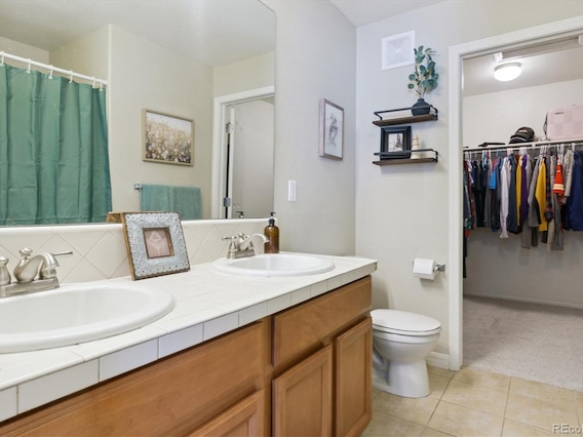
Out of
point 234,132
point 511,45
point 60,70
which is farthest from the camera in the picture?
point 511,45

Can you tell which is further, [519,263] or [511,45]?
[519,263]

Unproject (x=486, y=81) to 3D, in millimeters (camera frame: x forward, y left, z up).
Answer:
(4011, -2201, 1550)

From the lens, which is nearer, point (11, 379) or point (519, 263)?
point (11, 379)

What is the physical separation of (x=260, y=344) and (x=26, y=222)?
0.78 metres

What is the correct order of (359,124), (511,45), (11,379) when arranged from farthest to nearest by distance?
(359,124) > (511,45) > (11,379)

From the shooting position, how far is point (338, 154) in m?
2.47

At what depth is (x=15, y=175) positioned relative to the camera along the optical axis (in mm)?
1031

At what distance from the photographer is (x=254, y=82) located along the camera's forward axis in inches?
72.7

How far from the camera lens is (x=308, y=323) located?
1178 millimetres

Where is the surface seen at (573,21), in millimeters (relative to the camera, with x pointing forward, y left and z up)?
(2025, -1608, 1127)

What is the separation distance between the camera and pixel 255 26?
1839mm

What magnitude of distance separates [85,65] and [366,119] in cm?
199

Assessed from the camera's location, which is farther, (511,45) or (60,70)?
(511,45)

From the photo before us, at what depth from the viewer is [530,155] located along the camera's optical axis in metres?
3.74

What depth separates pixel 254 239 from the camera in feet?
5.99

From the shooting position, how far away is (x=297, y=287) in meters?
1.12

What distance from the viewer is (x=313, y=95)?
222 centimetres

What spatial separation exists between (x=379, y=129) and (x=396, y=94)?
27 cm

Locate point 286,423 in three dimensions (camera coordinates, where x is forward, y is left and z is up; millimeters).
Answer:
(1076, 14, -623)

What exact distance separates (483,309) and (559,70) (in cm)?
262

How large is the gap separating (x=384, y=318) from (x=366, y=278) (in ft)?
2.01

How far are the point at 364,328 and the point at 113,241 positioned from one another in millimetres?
1088
